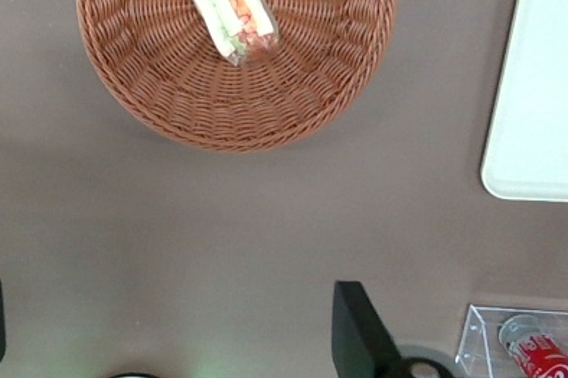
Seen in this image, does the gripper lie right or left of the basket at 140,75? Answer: right
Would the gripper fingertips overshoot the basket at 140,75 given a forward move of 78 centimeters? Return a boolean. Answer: true
